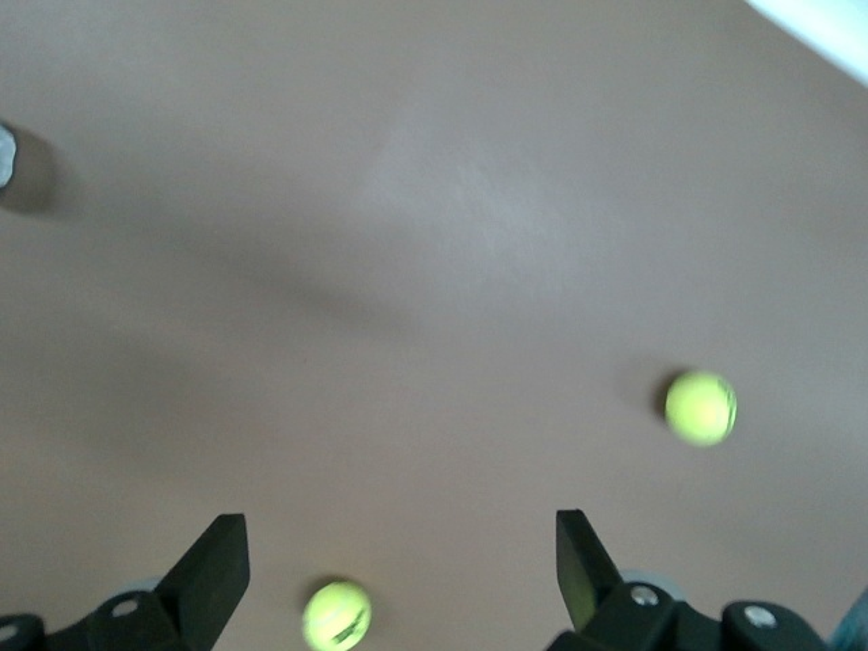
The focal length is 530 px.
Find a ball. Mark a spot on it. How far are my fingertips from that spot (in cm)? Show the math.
Where the fingertips would meet: pixel (402, 518), depth ~ 16.4 cm
Ball: pixel (335, 623), depth ~ 54.3 cm
Ahead = object depth - fingertip depth = 54.3 - 16.4 = 37.9 cm
Right of the fingertips ~ -9.5 cm
Down from the fingertips ~ 24.8 cm
Distance = sqrt(ahead**2 + right**2 + down**2) = sqrt(37.9**2 + (-9.5)**2 + 24.8**2) = 46.3 cm
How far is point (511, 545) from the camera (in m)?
0.598
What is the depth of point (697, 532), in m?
0.608
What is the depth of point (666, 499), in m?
0.596
